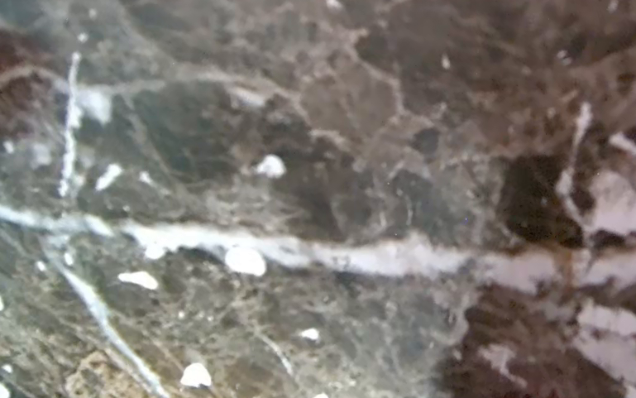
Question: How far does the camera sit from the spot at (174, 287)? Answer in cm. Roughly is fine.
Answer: 12 cm.

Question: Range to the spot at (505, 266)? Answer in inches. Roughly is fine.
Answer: 3 in.

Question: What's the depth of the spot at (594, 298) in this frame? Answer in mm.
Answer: 76 mm.

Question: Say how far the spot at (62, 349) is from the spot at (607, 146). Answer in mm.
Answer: 133 mm.

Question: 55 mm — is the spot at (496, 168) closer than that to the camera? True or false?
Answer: False.

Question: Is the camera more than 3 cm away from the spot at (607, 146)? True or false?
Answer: True.

